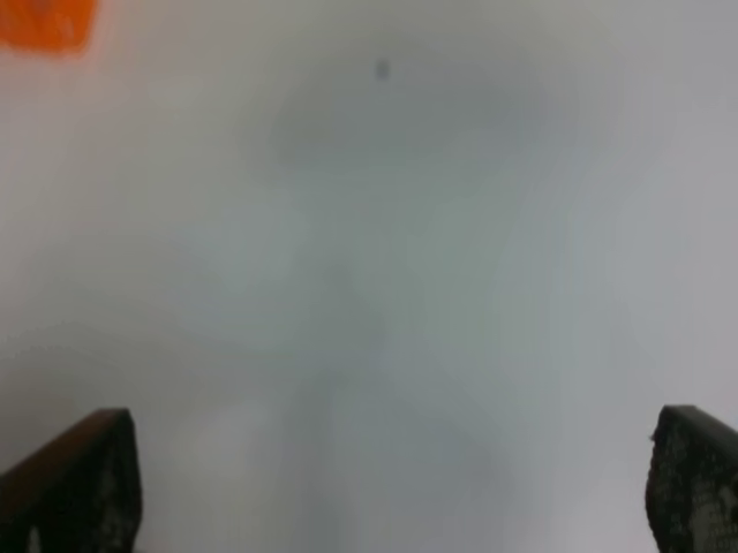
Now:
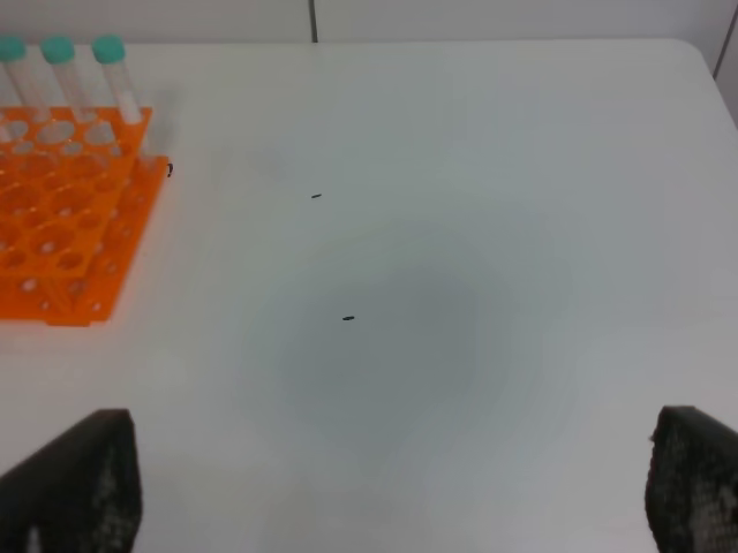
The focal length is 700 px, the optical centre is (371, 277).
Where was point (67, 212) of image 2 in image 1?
out of view
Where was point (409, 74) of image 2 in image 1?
out of view
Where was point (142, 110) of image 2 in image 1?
out of view
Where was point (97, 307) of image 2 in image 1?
[69, 27]
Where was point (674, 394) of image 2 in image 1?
out of view
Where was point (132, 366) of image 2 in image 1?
[114, 112]
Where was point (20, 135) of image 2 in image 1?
out of view
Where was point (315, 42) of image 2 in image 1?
out of view
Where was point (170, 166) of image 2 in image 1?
out of view
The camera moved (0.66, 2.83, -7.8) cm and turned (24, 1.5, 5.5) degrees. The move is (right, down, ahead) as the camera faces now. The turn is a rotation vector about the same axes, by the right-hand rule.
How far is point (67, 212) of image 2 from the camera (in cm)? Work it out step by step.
In image 1: out of view, so can't triangulate
Estimated depth ≈ 48.6 cm
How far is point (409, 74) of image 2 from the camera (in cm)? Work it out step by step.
In image 1: out of view, so can't triangulate
Estimated depth ≈ 65.6 cm
